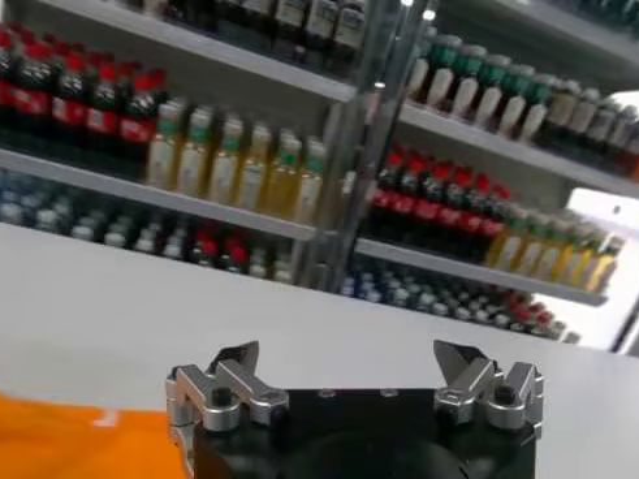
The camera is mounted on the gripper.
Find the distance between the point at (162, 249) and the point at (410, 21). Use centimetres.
79.3 centimetres
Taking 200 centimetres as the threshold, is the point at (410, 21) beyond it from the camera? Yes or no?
No
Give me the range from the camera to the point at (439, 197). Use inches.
45.8 inches
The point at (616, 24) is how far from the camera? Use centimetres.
116.0 centimetres
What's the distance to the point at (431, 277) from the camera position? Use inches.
58.3 inches
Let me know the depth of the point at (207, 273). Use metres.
0.521 metres
